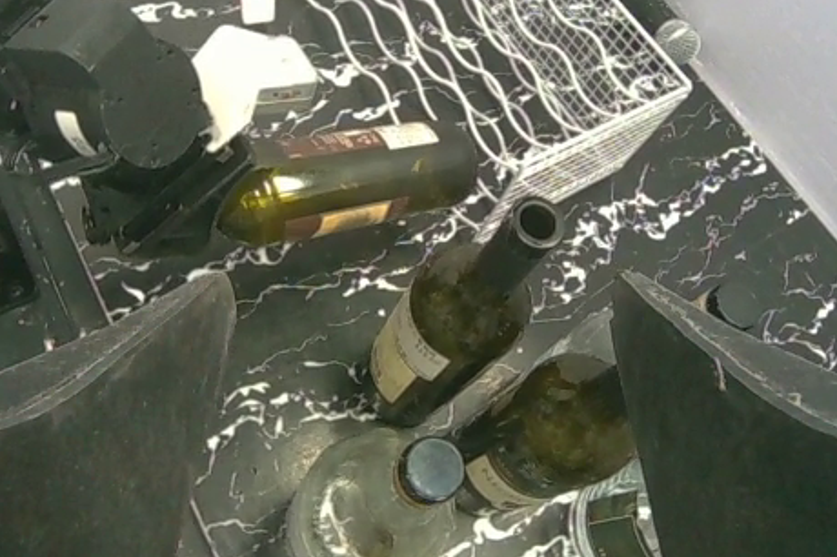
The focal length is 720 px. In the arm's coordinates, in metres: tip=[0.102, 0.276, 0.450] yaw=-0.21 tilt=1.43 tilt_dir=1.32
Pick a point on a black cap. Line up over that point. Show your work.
Black cap: pixel (432, 470)
Going straight down, the gripper lands at: (290, 522)
Gap right in the image ≈ 0.049 m
Gap up in the image ≈ 0.002 m
Image right, in the arm's axes = (cos(yaw), sin(yaw)) = (cos(-0.21), sin(-0.21)) = (0.978, -0.208)
Image up, in the arm's axes = (-sin(yaw), cos(yaw)) = (0.208, 0.978)
Move = gap right × image right + gap up × image up = 0.049 × (0.978, -0.208) + 0.002 × (0.208, 0.978) = (0.048, -0.008) m
Goal = tip + move = (0.102, 0.276) + (0.048, -0.008) = (0.150, 0.268) m
Distance to move = √(0.048² + (-0.008)²) = 0.049 m
Lined up before moving (within 0.02 m)? 0.049 ≥ 0.02, so no
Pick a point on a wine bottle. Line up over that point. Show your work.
Wine bottle: pixel (335, 181)
Going straight down, the gripper lands at: (290, 522)
Gap right in the image ≈ 0.007 m
Gap up in the image ≈ 0.213 m
Image right, in the arm's axes = (cos(yaw), sin(yaw)) = (cos(-0.21), sin(-0.21)) = (0.978, -0.208)
Image up, in the arm's axes = (-sin(yaw), cos(yaw)) = (0.208, 0.978)
Move = gap right × image right + gap up × image up = 0.007 × (0.978, -0.208) + 0.213 × (0.208, 0.978) = (0.051, 0.207) m
Goal = tip + move = (0.102, 0.276) + (0.051, 0.207) = (0.153, 0.483) m
Distance to move = √(0.051² + 0.207²) = 0.213 m
Lined up before moving (within 0.02 m)? 0.213 ≥ 0.02, so no
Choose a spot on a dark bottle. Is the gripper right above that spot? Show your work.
Dark bottle: pixel (554, 435)
Going straight down, the gripper lands at: (290, 522)
Gap right in the image ≈ 0.134 m
Gap up in the image ≈ 0.036 m
Image right, in the arm's axes = (cos(yaw), sin(yaw)) = (cos(-0.21), sin(-0.21)) = (0.978, -0.208)
Image up, in the arm's axes = (-sin(yaw), cos(yaw)) = (0.208, 0.978)
Move = gap right × image right + gap up × image up = 0.134 × (0.978, -0.208) + 0.036 × (0.208, 0.978) = (0.139, 0.007) m
Goal = tip + move = (0.102, 0.276) + (0.139, 0.007) = (0.241, 0.283) m
Distance to move = √(0.139² + 0.007²) = 0.139 m
Lined up (within 0.02 m)? 0.139 ≥ 0.02, so no
